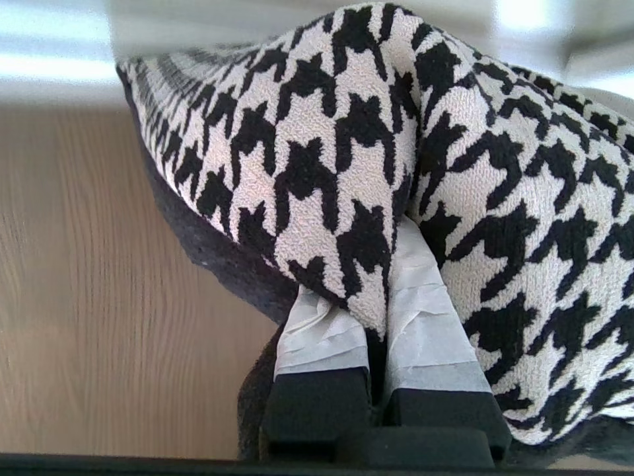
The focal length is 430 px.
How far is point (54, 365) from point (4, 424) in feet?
0.258

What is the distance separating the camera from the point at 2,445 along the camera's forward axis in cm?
46.0

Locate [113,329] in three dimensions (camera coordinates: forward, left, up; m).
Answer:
(0.483, 0.226, -0.102)

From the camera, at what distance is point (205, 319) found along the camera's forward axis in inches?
20.42

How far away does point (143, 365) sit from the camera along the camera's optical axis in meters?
0.503

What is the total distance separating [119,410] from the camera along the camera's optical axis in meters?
0.501

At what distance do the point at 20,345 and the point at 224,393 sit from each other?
0.758 ft

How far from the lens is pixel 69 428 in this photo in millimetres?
485

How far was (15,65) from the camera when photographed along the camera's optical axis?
37.8 cm

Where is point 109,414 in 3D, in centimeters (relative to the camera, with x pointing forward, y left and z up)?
(49.8, 23.8, -20.3)

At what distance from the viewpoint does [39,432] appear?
1.558 ft

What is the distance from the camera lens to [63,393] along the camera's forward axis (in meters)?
0.475

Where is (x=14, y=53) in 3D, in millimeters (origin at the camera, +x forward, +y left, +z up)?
(371, 256, 156)

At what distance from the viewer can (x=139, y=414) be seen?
511 millimetres
